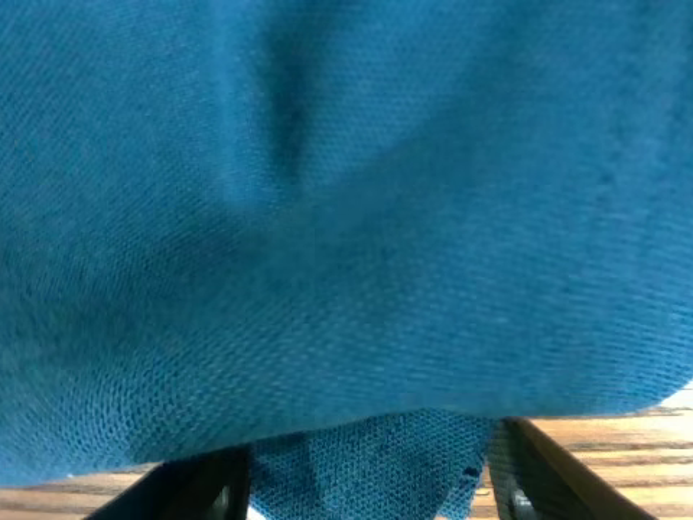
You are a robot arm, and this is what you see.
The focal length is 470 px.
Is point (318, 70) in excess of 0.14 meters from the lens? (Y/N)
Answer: N.
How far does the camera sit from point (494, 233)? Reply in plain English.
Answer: Around 0.064 meters.
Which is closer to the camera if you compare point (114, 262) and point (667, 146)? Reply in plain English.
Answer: That's point (667, 146).
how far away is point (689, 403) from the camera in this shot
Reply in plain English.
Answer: About 0.081 meters.
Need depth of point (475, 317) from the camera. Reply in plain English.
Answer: 0.064 meters.
